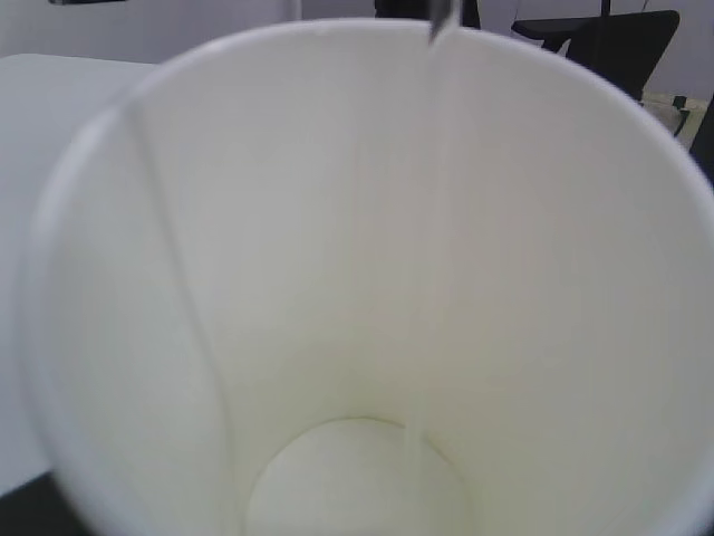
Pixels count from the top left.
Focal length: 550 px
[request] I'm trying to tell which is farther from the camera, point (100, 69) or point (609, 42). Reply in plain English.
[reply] Of point (100, 69) and point (609, 42), the one with the larger depth is point (609, 42).
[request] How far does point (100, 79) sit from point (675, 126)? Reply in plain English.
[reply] The straight-line distance between point (675, 126) and point (100, 79) is 202.5 centimetres.
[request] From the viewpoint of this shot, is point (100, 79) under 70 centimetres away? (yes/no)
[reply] Yes.
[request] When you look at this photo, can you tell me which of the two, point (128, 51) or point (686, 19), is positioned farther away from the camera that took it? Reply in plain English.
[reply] Of point (128, 51) and point (686, 19), the more remote from the camera is point (686, 19).
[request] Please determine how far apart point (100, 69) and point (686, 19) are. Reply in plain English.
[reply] A straight line from point (100, 69) to point (686, 19) would be 190.2 centimetres long.
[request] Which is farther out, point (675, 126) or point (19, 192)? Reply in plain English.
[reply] Of point (675, 126) and point (19, 192), the one sitting further away is point (675, 126).
